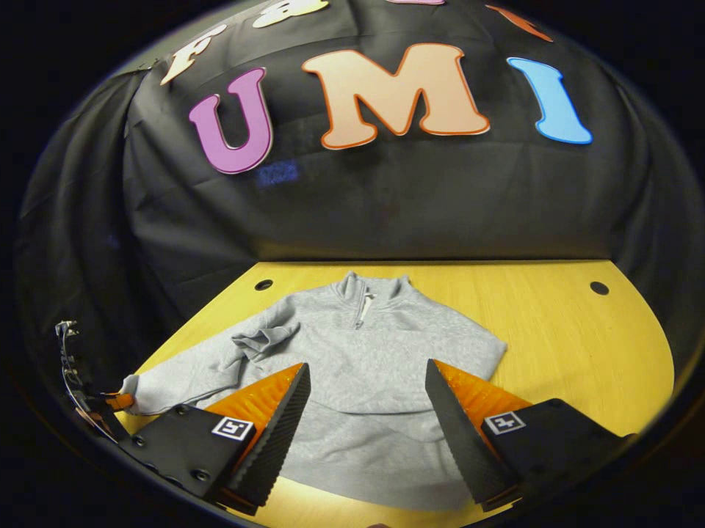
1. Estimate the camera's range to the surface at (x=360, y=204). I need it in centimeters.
55.2 centimeters.
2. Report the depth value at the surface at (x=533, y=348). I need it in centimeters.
25.0 centimeters.
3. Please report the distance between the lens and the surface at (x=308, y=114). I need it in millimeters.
439 millimeters.
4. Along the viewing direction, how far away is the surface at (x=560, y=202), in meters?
0.375 meters.
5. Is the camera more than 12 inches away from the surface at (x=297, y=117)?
Yes.
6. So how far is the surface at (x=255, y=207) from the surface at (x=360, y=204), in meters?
0.304 meters.
